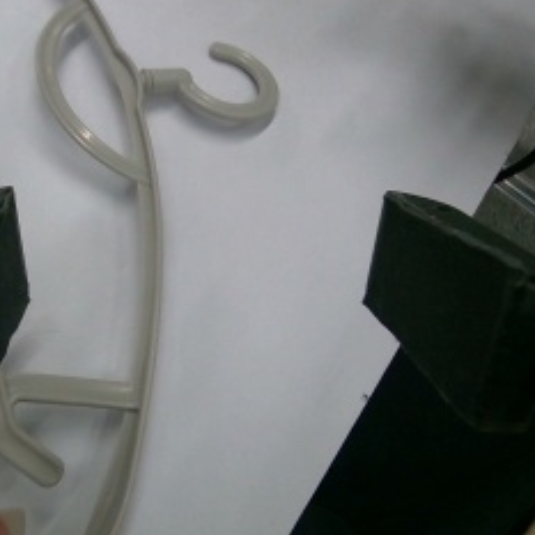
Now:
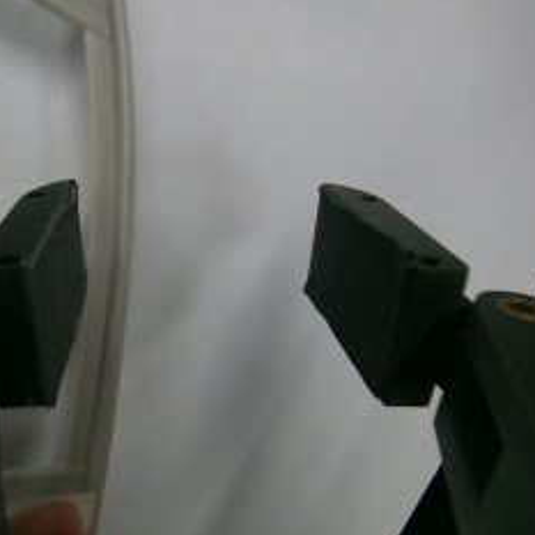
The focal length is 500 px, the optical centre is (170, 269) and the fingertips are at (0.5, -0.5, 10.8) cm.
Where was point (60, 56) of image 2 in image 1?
[123, 197]
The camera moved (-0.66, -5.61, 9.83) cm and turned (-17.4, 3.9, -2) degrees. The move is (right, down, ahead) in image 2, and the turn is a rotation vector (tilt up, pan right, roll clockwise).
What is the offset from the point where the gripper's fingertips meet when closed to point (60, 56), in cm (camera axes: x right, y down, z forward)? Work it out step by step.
Match in image 1: (123, 197)
Lens distortion: small
With the camera's turn undone = (123, 197) rotated by (17.4, -3.9, 2) degrees = (87, 25)
Disparity in y = 25 - 56 = -31 px
Pixels from centre = 25 - 269 = -244 px
Depth = (focal length · move down - pixels from centre · move ahead) / disparity = (500 · (-5.61) - (-244) · 9.83) / (-31) = (-2805 - (-2398.52)) / (-31) = -406.48 / (-31) = 13.1 cm
Right of the camera = (x - centre x) · depth / focal length = (60 - 170) · 13.1 / 500 = -2.9 cm
Down from the camera = (y - centre y) · depth / focal length = (56 - 269) · 13.1 / 500 = -5.6 cm
From the fingertips = (right, down, depth) - fingertips = (-2.9, -5.6, 13.1) - (0.5, -0.5, 10.8) = (-3.4, -5.1, 2.3) cm
Would closing now pinch that exact spot? no
